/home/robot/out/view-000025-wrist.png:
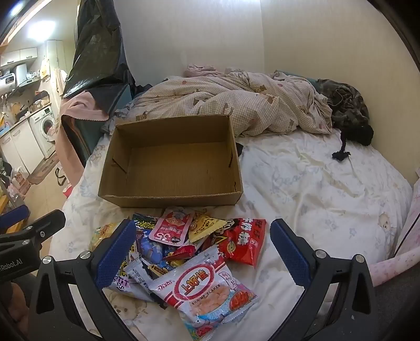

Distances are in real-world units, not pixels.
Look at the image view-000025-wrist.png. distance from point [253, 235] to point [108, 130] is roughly thirty-one inches
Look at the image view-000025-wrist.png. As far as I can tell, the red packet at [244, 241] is nine inches from the camera.
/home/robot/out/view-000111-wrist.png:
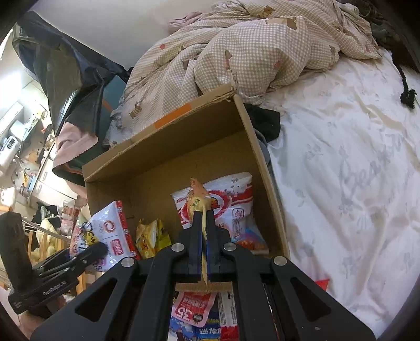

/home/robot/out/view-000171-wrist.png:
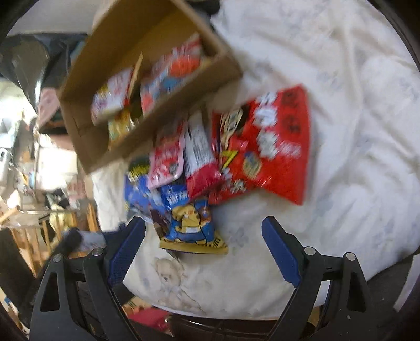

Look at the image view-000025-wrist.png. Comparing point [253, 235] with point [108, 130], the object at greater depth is point [108, 130].
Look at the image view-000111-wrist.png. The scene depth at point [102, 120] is twenty-six inches.
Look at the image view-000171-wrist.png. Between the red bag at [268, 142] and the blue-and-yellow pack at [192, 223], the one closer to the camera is the red bag.
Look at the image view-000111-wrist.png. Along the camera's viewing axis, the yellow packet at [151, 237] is nine inches out.
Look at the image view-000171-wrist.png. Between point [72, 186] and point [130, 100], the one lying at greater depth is point [72, 186].
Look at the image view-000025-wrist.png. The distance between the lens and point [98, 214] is thirteen inches.
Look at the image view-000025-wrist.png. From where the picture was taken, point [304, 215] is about eleven inches away.
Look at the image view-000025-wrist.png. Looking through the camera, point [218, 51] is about fifty-four inches away.
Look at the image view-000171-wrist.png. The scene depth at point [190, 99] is seven inches.
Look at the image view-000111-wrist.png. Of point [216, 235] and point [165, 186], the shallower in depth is point [216, 235].
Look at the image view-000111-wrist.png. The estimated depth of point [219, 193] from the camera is seven inches.
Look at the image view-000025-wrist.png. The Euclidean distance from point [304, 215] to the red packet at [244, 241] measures six inches.
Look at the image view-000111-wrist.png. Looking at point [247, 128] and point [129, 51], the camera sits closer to point [247, 128].
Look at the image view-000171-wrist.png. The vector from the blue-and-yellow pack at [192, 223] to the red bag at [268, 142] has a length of four inches.
